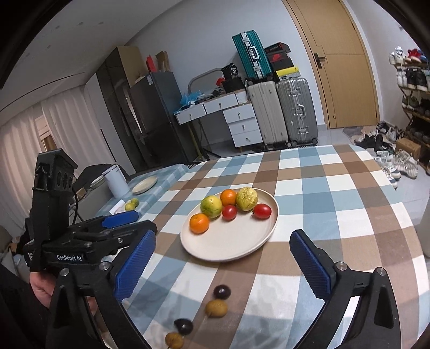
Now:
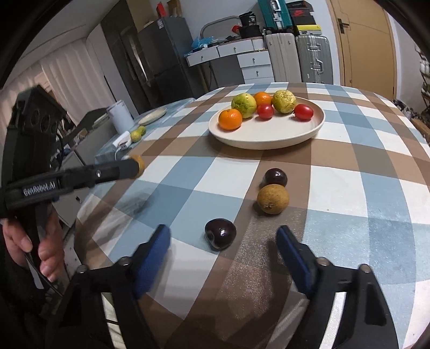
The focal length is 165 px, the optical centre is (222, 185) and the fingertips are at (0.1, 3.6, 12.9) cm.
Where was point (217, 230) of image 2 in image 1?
[179, 327]
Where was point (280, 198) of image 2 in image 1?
[218, 312]
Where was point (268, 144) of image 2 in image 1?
[223, 260]
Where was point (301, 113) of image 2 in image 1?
[260, 213]
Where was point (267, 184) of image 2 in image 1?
[213, 298]
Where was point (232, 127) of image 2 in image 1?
[201, 231]
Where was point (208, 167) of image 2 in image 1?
[180, 273]
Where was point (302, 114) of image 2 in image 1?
[261, 214]
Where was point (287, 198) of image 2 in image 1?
[223, 311]
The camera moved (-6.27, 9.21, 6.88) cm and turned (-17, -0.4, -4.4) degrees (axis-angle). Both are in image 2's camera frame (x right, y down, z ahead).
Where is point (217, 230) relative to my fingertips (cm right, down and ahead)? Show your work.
In image 1: (179, 327)
Lens distortion: too large to triangulate
Estimated depth ≈ 12.9 cm
Right of the camera = (x − centre x) × depth ÷ focal length = (217 − 222) × 12.9 ÷ 165 = -0.4 cm
Down from the camera = (y − centre y) × depth ÷ focal length = (230 − 185) × 12.9 ÷ 165 = 3.5 cm
From the fingertips = (right, down, depth) − fingertips = (-0.4, 3.5, 12.9) − (0.1, 3.6, 12.9) = (-0.5, -0.1, 0.0) cm
Would the fingertips close on that exact spot? yes
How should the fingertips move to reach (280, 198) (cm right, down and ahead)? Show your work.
In image 1: (218, 312)
Lens distortion: too large to triangulate
Estimated depth ≈ 13.3 cm
Right of the camera ≈ 4.9 cm
Down from the camera ≈ 1.1 cm
From the fingertips = (right, down, depth) − fingertips = (4.9, 1.1, 13.3) − (0.1, 3.6, 12.9) = (4.8, -2.5, 0.4) cm
Would the fingertips close on that exact spot? no
